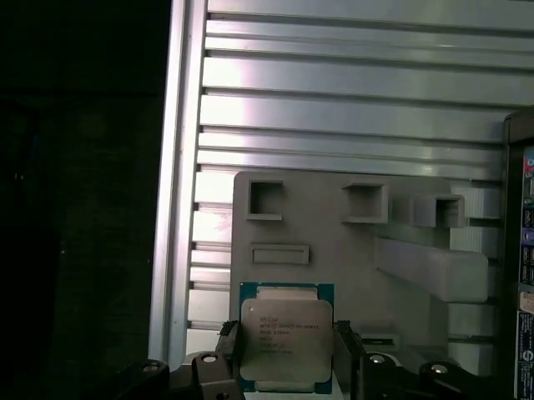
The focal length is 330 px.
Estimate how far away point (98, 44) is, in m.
1.159
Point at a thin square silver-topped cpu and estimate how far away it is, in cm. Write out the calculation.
Position in the image: (288, 332)
Edge pixels: (286, 381), (287, 298)
Span in pixels = sqrt((287 - 286)^2 + (381 - 298)^2) = 83 px
Real span: about 3.9 cm
Depth = focal length * real span / span in pixels = 330 * 3.9 / 83 = 15.5 cm
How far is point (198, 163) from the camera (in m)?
0.339
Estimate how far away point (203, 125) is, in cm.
34.1
